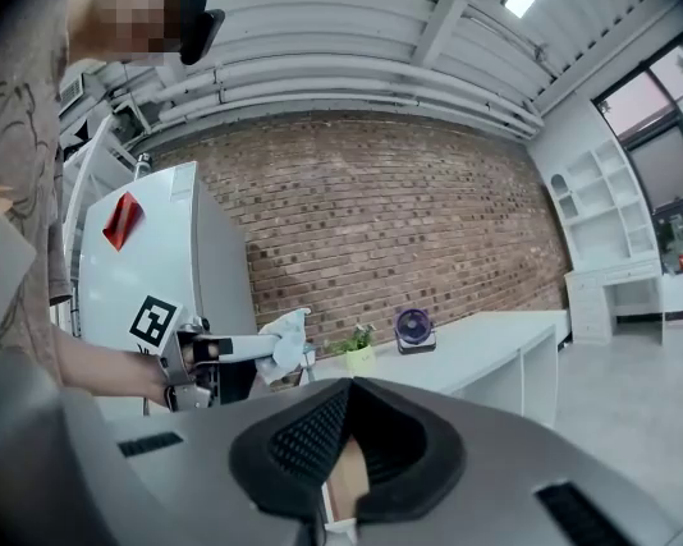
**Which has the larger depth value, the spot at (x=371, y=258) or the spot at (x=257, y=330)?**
The spot at (x=371, y=258).

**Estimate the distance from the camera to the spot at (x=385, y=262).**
113.2 cm.

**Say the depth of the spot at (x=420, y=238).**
119.5 cm.

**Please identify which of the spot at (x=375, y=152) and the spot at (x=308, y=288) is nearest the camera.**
The spot at (x=308, y=288).

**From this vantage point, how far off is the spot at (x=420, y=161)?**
132.5 cm.

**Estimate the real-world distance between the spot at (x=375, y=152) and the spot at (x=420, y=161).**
36.3 cm.

